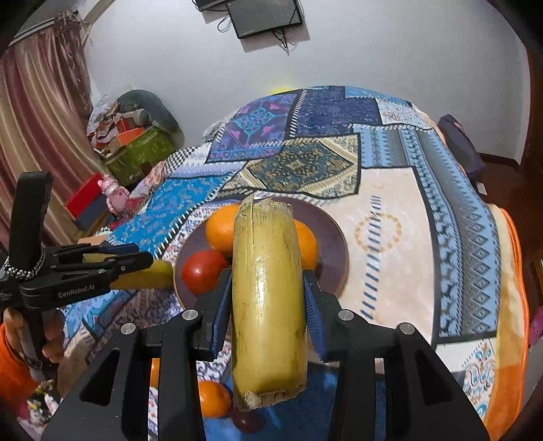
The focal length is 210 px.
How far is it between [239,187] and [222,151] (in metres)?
0.20

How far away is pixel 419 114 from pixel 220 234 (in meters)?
0.56

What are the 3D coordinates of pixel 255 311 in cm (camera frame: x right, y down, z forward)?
(-0.5, 3.8, 8.8)

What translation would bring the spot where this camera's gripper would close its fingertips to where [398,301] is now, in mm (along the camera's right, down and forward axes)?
(117, 31, 22)

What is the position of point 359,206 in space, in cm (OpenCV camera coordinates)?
(11.9, -2.4, 24.9)

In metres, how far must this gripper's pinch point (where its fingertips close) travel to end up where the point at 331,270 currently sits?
0.09

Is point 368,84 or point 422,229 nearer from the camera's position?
point 422,229

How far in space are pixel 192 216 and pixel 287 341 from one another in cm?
28.0

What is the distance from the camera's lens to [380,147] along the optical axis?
332 millimetres

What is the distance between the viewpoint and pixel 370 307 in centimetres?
16.2

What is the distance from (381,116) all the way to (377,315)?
0.42 metres

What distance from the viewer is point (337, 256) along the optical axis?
0.675 feet

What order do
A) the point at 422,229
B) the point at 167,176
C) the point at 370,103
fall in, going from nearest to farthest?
1. the point at 422,229
2. the point at 370,103
3. the point at 167,176

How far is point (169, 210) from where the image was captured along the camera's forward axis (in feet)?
1.22

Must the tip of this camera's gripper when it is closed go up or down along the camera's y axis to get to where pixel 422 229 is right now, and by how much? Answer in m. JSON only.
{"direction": "up", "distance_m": 0.032}

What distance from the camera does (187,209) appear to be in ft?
1.14

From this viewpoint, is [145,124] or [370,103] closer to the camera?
[370,103]

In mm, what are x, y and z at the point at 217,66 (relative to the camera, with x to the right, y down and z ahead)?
(-326, -1064, 1080)

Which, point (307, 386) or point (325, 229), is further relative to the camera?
point (325, 229)

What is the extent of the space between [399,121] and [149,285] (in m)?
0.53

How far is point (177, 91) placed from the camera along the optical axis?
49.12 inches

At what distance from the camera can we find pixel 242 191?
34.5cm

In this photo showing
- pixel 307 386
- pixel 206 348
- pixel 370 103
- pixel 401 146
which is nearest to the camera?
pixel 206 348

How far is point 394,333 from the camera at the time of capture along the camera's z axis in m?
0.07

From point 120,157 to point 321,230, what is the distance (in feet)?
5.23

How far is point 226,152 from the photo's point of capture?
0.50 m

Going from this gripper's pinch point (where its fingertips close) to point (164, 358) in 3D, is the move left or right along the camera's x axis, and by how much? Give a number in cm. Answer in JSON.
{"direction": "left", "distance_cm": 3.4}
